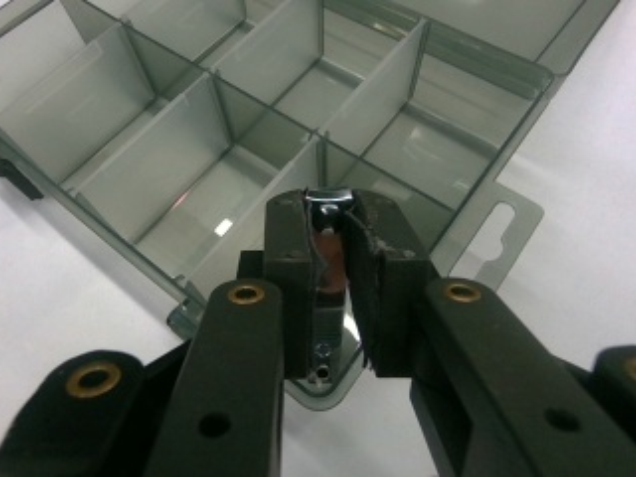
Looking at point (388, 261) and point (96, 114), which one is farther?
point (96, 114)

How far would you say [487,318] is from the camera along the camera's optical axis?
0.069 m

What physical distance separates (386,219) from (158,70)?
129 millimetres

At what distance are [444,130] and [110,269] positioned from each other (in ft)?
0.481

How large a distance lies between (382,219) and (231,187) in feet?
0.320

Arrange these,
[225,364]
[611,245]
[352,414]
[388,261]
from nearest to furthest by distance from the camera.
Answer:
1. [225,364]
2. [388,261]
3. [352,414]
4. [611,245]

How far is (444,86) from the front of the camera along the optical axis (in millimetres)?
195

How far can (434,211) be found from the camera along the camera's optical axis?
0.415 ft

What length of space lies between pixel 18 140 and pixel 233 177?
0.080 meters

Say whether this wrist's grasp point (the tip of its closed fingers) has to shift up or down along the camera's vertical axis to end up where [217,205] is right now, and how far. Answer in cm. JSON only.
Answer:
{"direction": "up", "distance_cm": 2.0}

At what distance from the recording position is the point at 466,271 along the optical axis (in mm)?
160

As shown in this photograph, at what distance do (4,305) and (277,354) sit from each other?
5.84 inches

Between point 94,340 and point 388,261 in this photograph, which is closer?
point 388,261

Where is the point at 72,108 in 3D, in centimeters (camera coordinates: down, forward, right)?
(-5.1, 16.2, -9.6)

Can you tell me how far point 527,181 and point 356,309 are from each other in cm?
11.6

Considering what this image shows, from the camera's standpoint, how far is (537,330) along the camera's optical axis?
15.0cm

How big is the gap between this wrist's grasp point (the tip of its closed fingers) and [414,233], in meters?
0.031

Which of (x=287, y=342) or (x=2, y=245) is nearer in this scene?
(x=287, y=342)

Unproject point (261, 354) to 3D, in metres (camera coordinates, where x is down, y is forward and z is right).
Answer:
(0.016, 0.060, -0.008)

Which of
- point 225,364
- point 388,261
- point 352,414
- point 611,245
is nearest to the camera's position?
point 225,364

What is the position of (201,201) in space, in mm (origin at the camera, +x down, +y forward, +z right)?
(-15, 172, -47)

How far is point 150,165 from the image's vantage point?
14.8cm

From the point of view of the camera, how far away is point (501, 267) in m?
0.123

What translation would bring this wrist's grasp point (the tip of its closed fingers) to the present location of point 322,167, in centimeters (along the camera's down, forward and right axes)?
(-3.0, 3.4, -0.1)

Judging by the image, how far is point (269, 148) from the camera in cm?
16.6

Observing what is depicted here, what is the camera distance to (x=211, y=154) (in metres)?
0.174

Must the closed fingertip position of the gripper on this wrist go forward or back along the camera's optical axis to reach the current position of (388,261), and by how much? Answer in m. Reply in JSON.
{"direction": "back", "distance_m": 0.034}
